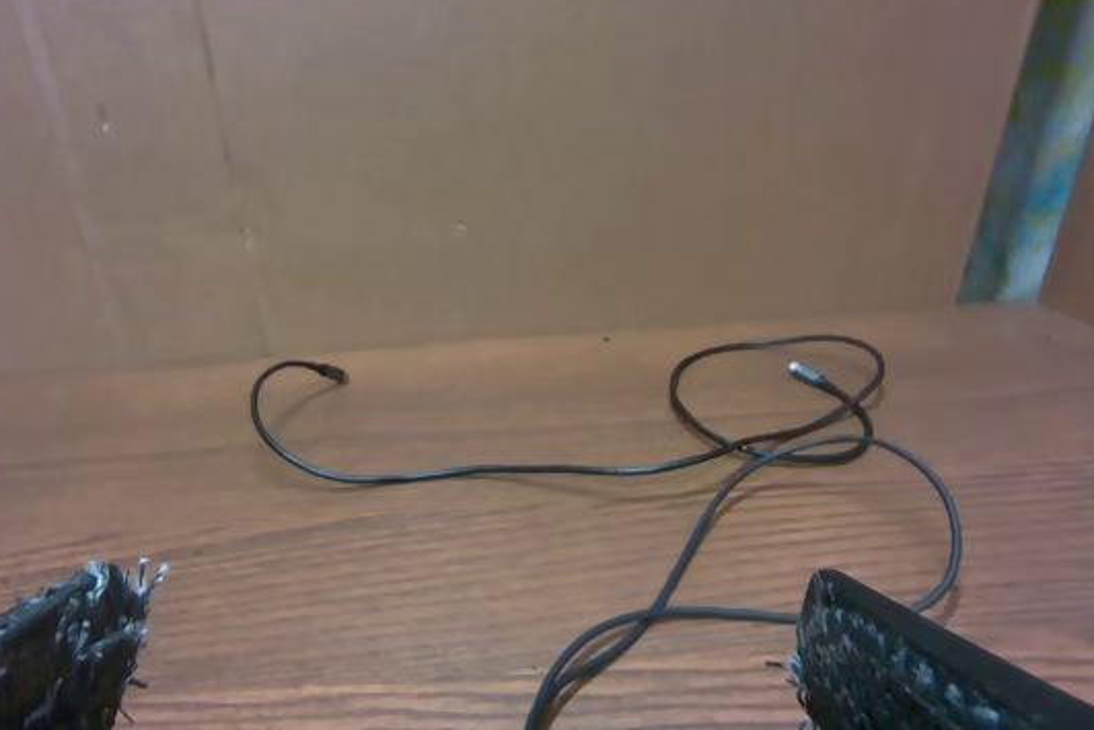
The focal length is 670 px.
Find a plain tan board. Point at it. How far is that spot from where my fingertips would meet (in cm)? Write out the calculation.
Where the fingertips would meet: pixel (476, 601), depth ≈ 9.5 cm
Plain tan board: pixel (595, 161), depth ≈ 58.3 cm
Ahead = object depth - fingertip depth = 58.3 - 9.5 = 48.8 cm
Right of the fingertips ≈ 10.3 cm
Down from the fingertips ≈ -20.5 cm
Total distance = √(ahead² + right² + down²) = √(48.8² + 10.3² + (-20.5)²) = 53.9 cm
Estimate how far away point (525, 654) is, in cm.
31.1
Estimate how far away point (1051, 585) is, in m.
0.33
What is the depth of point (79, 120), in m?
0.56
